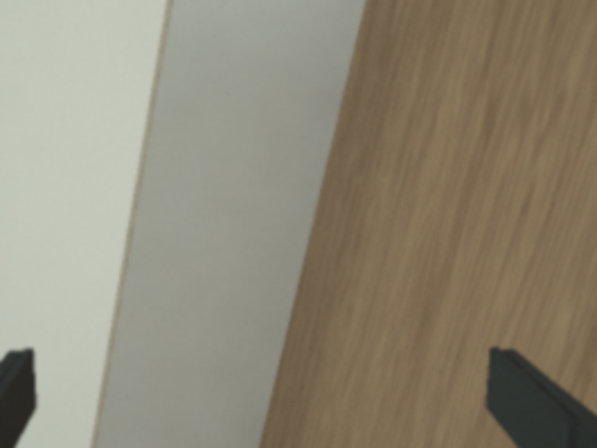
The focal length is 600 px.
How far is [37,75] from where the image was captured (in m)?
0.236

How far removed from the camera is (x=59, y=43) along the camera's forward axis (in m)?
0.234

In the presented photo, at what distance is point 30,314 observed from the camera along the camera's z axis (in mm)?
268

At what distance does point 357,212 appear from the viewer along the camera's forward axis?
2.918 ft

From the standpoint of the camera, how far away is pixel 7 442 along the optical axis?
118 mm

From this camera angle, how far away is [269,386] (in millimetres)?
1199
